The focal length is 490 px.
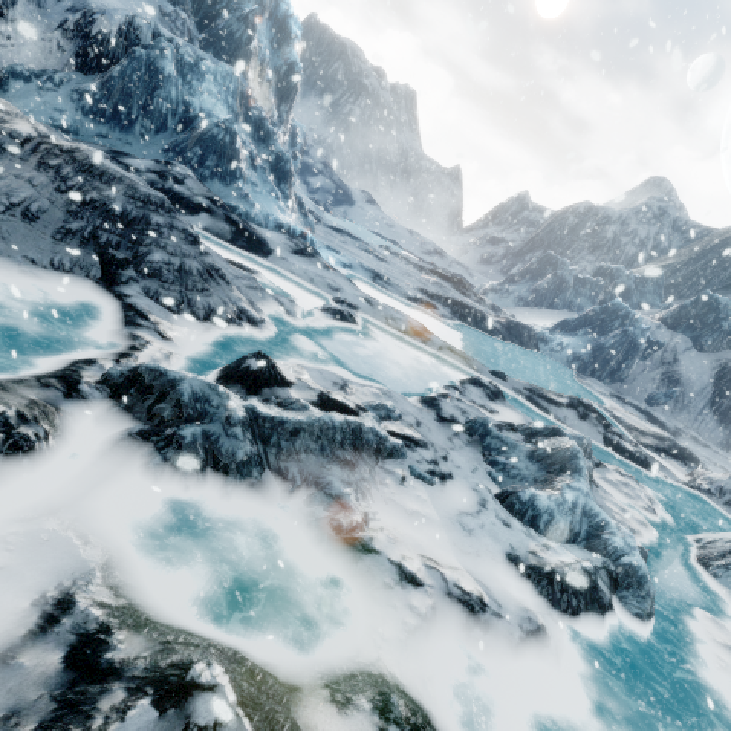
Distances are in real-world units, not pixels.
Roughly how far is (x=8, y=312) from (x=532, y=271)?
50979 mm

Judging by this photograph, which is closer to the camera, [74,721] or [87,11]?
[74,721]

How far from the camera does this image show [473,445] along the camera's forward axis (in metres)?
9.58

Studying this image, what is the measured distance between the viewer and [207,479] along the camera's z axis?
525 cm

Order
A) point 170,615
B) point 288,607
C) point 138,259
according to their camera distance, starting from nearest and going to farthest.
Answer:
point 170,615, point 288,607, point 138,259

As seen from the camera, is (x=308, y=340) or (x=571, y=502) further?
(x=308, y=340)

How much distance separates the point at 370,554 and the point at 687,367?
40050mm

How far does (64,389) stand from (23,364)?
1.03m

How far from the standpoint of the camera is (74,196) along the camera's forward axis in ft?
30.6

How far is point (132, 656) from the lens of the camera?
9.51 ft

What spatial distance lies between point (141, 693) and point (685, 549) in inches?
500

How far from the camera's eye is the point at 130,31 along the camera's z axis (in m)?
21.4

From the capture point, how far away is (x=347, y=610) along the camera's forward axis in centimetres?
463

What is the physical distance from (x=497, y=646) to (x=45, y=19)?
26.7 meters

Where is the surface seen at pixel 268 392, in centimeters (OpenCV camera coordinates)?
(-142, 43, 736)

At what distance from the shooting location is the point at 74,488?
4.45 metres

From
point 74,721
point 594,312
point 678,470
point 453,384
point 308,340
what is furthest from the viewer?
point 594,312

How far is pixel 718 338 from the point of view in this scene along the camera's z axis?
38.1m

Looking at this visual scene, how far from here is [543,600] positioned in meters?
6.01

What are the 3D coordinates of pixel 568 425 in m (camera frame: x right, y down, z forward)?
(7.05, 2.14, 16.48)

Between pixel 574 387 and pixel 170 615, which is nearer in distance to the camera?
pixel 170 615

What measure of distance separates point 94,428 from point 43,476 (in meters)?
0.86

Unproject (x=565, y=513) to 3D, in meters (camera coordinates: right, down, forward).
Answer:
(3.38, 2.50, 7.89)
